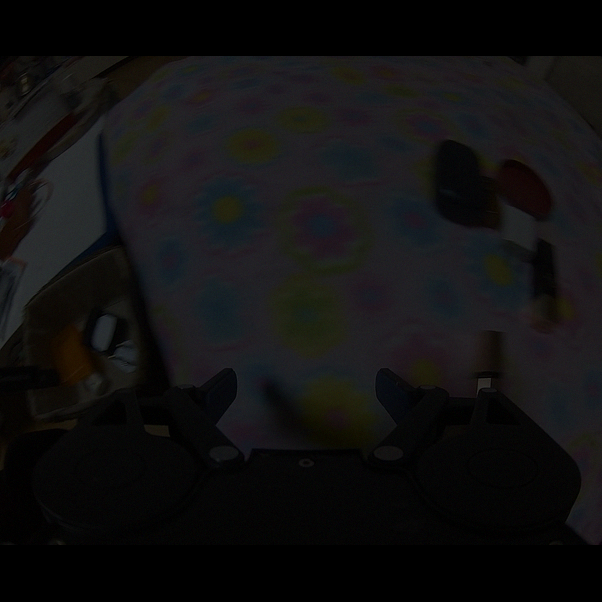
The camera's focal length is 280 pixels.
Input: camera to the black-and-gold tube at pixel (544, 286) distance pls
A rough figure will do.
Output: roughly 0.16 meters
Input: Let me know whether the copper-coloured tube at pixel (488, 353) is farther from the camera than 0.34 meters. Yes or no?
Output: no
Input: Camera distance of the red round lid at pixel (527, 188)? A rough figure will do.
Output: roughly 0.21 meters
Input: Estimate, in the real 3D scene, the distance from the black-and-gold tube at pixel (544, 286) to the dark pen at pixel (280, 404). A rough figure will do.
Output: roughly 0.22 meters
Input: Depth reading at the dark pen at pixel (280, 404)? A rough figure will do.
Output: roughly 0.18 meters
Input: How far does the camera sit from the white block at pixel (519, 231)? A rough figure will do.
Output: roughly 0.18 meters
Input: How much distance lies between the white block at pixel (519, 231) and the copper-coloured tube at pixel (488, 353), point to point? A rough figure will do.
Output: roughly 0.11 meters
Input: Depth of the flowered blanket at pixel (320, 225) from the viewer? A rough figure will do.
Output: roughly 0.21 meters
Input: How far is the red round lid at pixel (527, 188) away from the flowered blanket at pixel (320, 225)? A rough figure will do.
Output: roughly 0.23 meters
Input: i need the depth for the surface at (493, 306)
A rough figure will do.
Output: roughly 0.18 meters
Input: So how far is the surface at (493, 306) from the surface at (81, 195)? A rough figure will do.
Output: roughly 0.62 meters
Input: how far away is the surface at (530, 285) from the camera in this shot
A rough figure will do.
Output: roughly 0.18 meters
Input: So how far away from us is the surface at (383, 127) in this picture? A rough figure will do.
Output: roughly 0.24 meters
